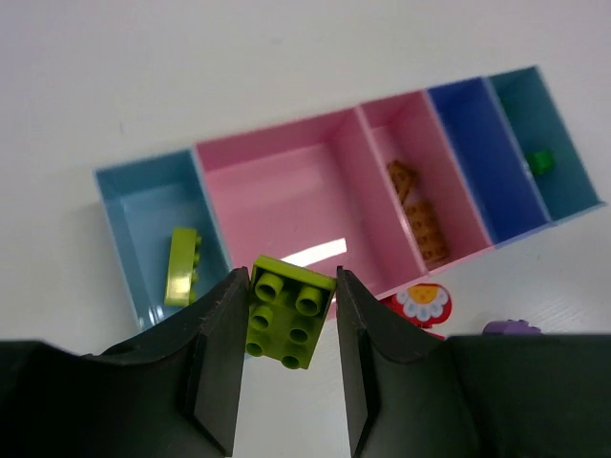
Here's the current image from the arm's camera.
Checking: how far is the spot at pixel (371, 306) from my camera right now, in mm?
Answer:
100
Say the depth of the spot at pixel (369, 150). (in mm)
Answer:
334
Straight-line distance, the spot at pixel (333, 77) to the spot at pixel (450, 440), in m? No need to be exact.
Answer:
0.43
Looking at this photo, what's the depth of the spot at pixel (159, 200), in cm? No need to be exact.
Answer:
34
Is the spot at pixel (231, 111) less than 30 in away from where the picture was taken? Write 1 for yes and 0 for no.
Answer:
1
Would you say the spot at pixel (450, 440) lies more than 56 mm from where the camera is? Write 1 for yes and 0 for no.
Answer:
0
